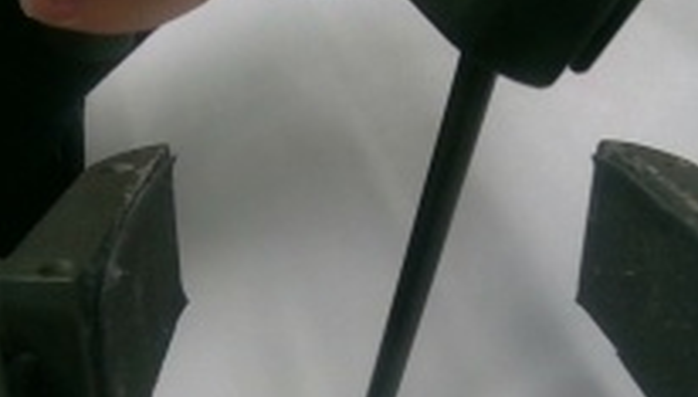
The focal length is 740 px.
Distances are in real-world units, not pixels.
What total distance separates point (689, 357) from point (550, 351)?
8.7 cm

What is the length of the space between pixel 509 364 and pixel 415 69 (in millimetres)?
121

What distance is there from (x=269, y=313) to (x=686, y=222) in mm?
154

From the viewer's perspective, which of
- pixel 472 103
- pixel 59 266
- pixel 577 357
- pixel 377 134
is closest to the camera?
pixel 59 266

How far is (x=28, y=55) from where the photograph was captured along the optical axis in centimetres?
20.3

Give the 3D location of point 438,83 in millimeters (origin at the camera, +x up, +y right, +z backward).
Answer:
(38, 29, -246)

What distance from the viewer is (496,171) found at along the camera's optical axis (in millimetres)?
209

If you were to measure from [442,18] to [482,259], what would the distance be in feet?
0.370

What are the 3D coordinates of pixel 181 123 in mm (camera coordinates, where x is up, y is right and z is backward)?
(32, -73, -318)

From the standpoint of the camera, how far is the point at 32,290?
0.073m

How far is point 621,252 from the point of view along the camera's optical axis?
97 mm

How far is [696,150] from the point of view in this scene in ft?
0.590

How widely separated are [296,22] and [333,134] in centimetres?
8.3

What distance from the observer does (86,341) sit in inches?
2.96

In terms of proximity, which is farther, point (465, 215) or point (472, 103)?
point (465, 215)

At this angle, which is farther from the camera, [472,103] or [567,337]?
[567,337]

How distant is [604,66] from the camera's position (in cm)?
21.3

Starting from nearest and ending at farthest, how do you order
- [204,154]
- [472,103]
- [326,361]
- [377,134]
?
1. [472,103]
2. [326,361]
3. [377,134]
4. [204,154]

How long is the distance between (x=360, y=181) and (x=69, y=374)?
16.5 cm

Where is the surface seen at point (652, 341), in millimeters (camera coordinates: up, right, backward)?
(-18, 37, -91)

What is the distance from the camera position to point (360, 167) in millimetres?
240

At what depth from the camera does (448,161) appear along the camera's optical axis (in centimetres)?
9.9

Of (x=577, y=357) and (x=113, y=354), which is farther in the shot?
(x=577, y=357)
